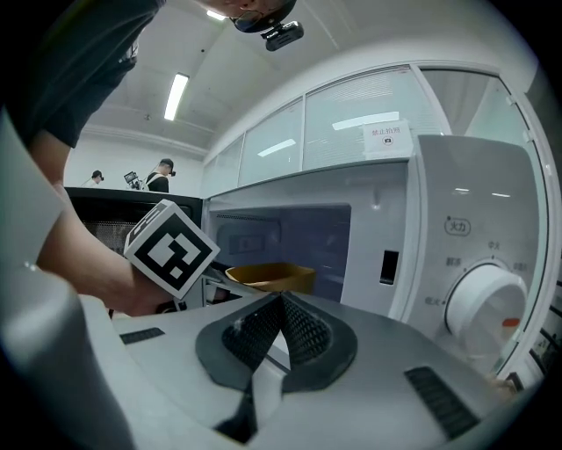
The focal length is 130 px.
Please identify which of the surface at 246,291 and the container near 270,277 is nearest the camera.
the surface at 246,291
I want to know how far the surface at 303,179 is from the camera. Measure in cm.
11.8 cm
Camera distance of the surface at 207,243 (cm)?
12.2 cm
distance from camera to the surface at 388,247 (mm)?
76 mm
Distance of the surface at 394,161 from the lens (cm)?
6.9 cm
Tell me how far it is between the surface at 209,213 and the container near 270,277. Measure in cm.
20.2 cm
